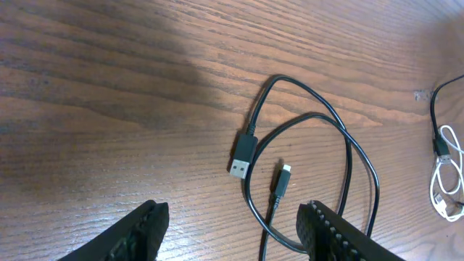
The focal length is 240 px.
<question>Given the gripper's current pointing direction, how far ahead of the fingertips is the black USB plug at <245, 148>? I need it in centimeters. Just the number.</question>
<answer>8.7</answer>
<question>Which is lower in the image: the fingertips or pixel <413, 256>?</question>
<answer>pixel <413, 256></answer>
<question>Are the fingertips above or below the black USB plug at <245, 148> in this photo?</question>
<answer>below</answer>
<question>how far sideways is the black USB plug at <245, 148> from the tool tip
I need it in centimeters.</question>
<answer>right: 0.9</answer>
